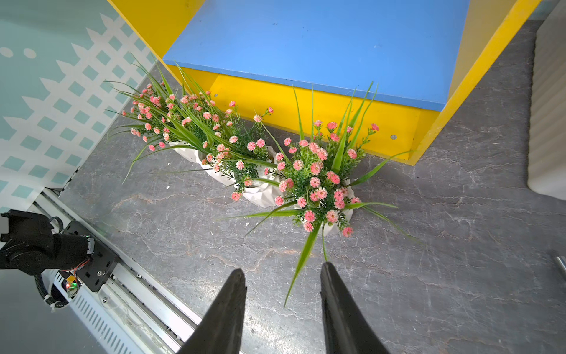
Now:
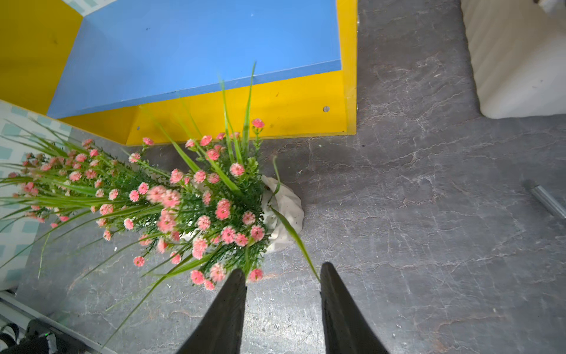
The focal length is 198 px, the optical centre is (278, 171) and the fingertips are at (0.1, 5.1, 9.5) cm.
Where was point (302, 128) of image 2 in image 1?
[368, 145]
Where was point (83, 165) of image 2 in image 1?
[205, 109]
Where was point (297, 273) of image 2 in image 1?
[333, 259]
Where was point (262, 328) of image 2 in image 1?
[291, 293]
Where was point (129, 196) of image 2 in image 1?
[247, 145]
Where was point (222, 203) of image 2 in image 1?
[331, 174]
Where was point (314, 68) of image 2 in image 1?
[418, 103]
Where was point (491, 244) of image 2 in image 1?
[510, 290]
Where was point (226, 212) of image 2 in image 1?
[337, 180]
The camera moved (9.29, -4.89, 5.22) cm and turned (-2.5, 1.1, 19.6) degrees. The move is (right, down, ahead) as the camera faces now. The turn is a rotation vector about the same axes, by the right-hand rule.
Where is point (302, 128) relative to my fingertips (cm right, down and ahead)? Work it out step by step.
In image 1: (368, 145)
Lens distortion: small
Corrected for the turn = (368, 145) rotated by (2.5, -1.1, -19.6) degrees = (349, 108)
Shift in x = 349 - 302 = 47 px
Pixels from centre = 349 - 278 = 71 px
Depth = (focal length * move right - pixels from centre * move ahead) / shift = (198 * 9.29 - 71 * 5.22) / 47 = (1839.42 - 370.62) / 47 = 1468.8 / 47 = 31.3 cm
Right of the camera ≈ 3.9 cm
Down from the camera ≈ -6.3 cm
From the fingertips = (right, down, depth) - fingertips = (3.9, -6.3, 31.3) - (0.1, 5.1, 9.5) = (3.8, -11.4, 21.8) cm
Between the fingers? no
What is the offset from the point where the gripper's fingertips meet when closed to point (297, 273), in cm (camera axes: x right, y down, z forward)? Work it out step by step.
In image 1: (333, 259)
Lens distortion: small
Corrected for the turn = (333, 259) rotated by (2.5, -1.1, -19.6) degrees = (352, 226)
Shift in x = 352 - 297 = 55 px
Pixels from centre = 352 - 278 = 74 px
Depth = (focal length * move right - pixels from centre * move ahead) / shift = (198 * 9.29 - 74 * 5.22) / 55 = (1839.42 - 386.28) / 55 = 1453.14 / 55 = 26.4 cm
Right of the camera ≈ 2.5 cm
Down from the camera ≈ 12.6 cm
From the fingertips = (right, down, depth) - fingertips = (2.5, 12.6, 26.4) - (0.1, 5.1, 9.5) = (2.4, 7.5, 16.9) cm
Between the fingers? no
